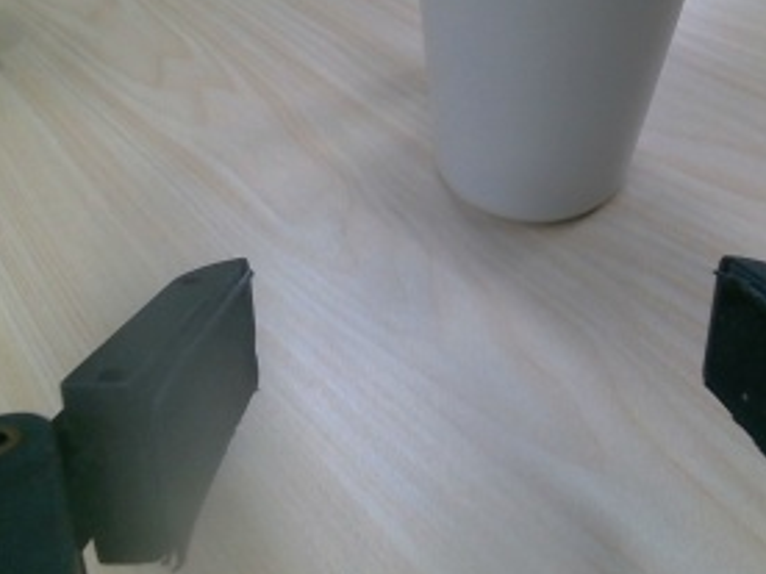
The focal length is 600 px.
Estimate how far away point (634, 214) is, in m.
0.20
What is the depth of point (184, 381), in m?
0.07
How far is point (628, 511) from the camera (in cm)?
14.7
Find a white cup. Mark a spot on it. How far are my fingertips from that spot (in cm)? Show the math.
Where the fingertips would meet: at (473, 300), depth: about 11.2 cm
White cup: at (550, 12), depth: about 13.9 cm
Ahead = object depth - fingertip depth = 13.9 - 11.2 = 2.7 cm
Right of the fingertips: about 2.0 cm
Down from the fingertips: about -6.5 cm
Total distance = sqrt(ahead^2 + right^2 + down^2) = sqrt(2.7^2 + 2.0^2 + (-6.5)^2) = 7.3 cm
